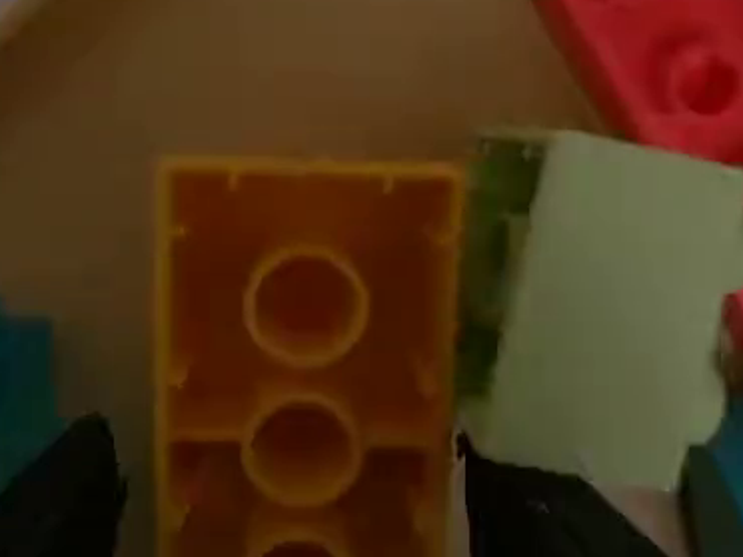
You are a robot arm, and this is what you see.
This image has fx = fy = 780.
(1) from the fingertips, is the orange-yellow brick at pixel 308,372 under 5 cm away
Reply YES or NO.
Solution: YES.
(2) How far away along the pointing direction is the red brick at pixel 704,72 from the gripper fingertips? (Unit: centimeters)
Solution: About 1.9 cm.
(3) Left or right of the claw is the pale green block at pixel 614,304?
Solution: Right.
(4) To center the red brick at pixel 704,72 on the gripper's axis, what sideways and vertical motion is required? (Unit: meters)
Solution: 0.049 m right / 0.042 m up.
